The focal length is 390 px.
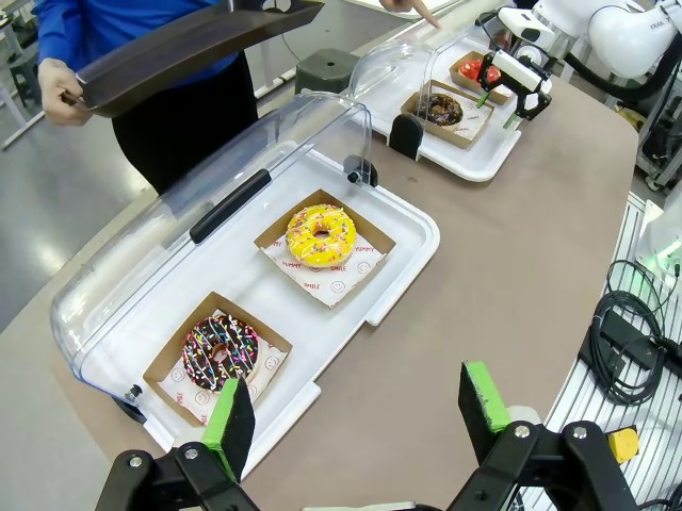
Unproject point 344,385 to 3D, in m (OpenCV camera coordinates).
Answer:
(0.005, 0.149, 0.444)

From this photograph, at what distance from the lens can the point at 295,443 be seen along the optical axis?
40.9cm

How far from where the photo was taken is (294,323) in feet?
1.56

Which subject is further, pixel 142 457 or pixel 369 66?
pixel 369 66

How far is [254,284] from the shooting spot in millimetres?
503

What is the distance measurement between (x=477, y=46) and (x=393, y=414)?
85.1 centimetres

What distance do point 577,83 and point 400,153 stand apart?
2.59 metres

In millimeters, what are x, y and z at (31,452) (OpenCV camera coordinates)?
(-1209, 753, 1015)

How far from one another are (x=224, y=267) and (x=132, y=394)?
0.21m

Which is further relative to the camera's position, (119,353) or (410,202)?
(410,202)

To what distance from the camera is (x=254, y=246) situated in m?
0.53

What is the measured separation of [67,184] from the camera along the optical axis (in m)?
1.75

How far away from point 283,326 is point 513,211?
39.8 centimetres

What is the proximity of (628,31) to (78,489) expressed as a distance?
6.113ft

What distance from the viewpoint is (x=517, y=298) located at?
50.2 centimetres

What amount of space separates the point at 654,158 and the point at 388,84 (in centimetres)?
206.4

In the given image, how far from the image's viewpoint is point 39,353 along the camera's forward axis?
1.23m

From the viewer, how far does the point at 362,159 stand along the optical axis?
20.26 inches

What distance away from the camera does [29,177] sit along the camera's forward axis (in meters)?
1.80

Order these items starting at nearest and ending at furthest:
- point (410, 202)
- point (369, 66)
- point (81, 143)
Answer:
point (410, 202) → point (369, 66) → point (81, 143)

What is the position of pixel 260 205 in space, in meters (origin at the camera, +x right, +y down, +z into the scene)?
(-0.120, -0.083, 0.569)

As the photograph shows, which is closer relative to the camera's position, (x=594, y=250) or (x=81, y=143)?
(x=594, y=250)

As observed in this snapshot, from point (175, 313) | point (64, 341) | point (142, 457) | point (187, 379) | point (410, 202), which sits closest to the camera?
point (142, 457)
